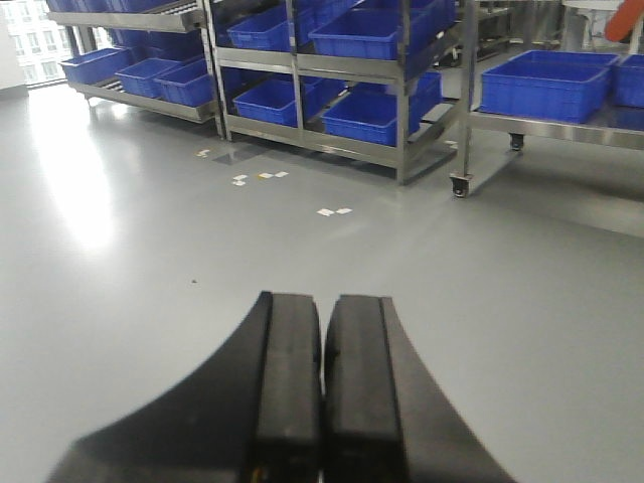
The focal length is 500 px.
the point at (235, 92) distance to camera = 2.999 m
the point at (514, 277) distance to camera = 1.623 m
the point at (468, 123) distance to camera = 2.054 m
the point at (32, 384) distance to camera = 1.328 m
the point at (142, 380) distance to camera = 1.320 m
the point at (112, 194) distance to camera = 2.402 m
